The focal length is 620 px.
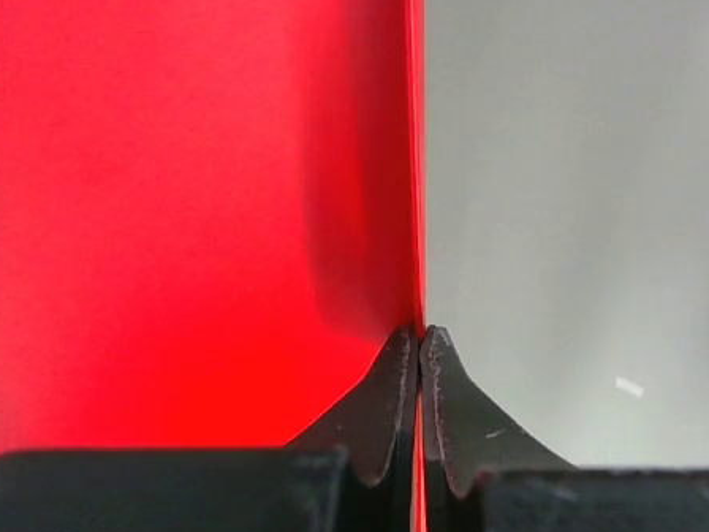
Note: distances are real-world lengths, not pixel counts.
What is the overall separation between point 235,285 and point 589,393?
23.1 cm

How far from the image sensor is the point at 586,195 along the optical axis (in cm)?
26.1

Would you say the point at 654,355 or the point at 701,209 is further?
the point at 654,355

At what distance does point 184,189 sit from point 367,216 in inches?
1.98

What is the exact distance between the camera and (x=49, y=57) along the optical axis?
0.161 meters

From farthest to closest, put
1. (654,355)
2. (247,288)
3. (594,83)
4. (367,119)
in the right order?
(654,355)
(594,83)
(247,288)
(367,119)

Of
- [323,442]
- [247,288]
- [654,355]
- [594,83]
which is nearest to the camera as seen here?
[323,442]

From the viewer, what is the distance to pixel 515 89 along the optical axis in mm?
228

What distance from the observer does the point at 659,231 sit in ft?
0.928

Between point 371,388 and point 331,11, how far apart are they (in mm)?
97

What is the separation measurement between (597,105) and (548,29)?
0.040 m

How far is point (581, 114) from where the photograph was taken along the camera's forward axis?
0.240 meters

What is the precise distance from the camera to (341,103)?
16.2cm

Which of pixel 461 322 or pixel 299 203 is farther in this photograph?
pixel 461 322

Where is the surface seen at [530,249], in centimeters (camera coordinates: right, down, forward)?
(7.9, -0.7, 26.9)

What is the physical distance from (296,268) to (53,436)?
4.11 inches

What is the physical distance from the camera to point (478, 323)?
285mm

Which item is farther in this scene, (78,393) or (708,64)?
(708,64)

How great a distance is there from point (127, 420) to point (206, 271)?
0.205 feet

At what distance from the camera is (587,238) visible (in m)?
0.274

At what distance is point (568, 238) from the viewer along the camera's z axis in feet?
0.891

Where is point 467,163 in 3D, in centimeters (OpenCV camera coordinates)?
(4.5, -4.0, 24.0)

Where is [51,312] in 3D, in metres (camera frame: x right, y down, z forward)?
(-0.090, 0.014, 0.192)
